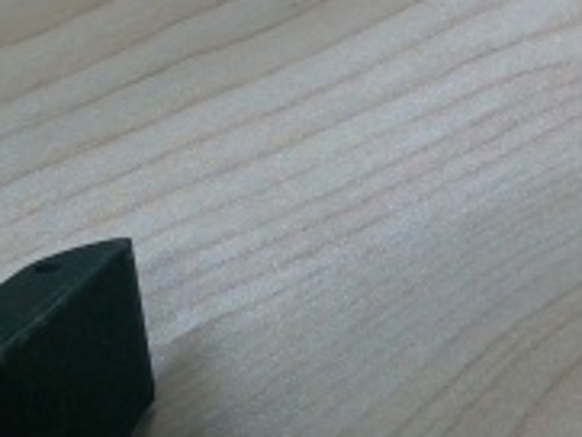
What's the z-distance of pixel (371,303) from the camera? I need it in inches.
4.0 inches

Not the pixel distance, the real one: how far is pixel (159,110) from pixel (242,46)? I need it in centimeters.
1.9 centimeters

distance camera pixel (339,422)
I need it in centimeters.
9.4 centimeters

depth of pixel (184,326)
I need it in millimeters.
104 millimeters

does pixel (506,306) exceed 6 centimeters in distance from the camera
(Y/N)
Y

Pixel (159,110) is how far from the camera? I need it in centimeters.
12.3 centimeters

